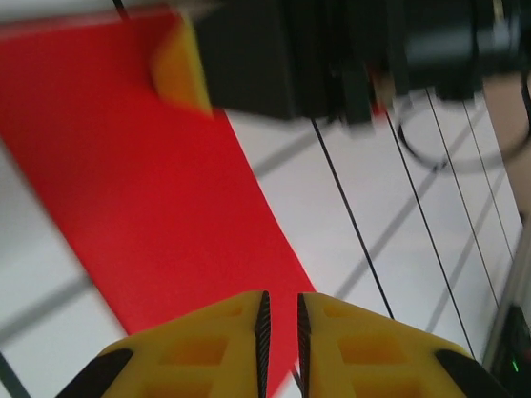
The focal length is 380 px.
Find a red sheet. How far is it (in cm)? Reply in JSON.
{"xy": [145, 183], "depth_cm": 16.5}
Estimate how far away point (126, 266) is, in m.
0.154
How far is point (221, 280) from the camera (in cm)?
18.5
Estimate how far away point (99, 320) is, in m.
0.144
